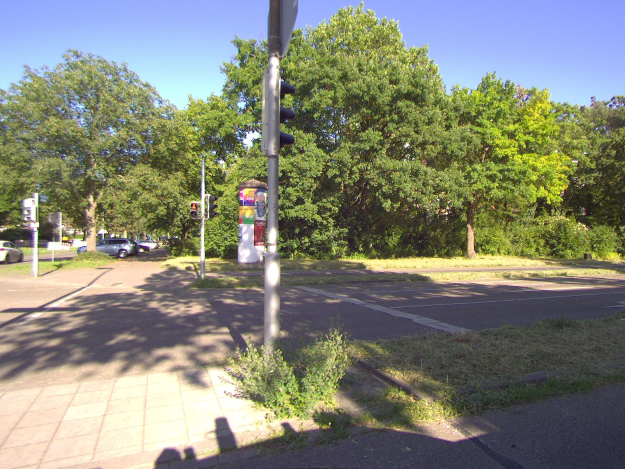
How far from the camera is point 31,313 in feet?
25.5

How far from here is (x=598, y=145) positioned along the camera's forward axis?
37696 millimetres

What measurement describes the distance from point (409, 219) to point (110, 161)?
25.2 m

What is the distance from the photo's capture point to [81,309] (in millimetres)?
8189

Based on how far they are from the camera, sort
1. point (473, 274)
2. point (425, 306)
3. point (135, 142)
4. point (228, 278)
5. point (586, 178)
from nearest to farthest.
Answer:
point (425, 306), point (228, 278), point (473, 274), point (135, 142), point (586, 178)

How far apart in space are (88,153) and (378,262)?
17668 millimetres

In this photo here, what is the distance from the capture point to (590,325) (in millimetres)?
6171

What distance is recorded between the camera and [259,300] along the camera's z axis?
380 inches

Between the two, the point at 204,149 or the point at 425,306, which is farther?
the point at 204,149

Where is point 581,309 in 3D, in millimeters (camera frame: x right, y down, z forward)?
(6055, 1617, 8520)

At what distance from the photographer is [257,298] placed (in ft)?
33.2

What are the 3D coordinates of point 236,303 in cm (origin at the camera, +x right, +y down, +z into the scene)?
(-182, 159, 932)

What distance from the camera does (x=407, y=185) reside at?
20704 millimetres

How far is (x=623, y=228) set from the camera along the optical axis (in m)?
35.2

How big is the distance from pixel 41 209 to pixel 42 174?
5.47ft

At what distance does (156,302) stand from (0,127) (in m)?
16.4

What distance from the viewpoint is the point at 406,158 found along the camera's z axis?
21.8 metres

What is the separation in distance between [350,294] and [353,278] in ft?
15.3

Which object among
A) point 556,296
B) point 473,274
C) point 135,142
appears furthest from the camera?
point 135,142

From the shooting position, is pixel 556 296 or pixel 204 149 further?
pixel 204 149

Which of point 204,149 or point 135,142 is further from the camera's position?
point 204,149

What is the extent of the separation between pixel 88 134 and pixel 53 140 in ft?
9.11

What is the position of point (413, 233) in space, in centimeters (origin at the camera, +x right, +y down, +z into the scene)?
(907, -13, 3425)
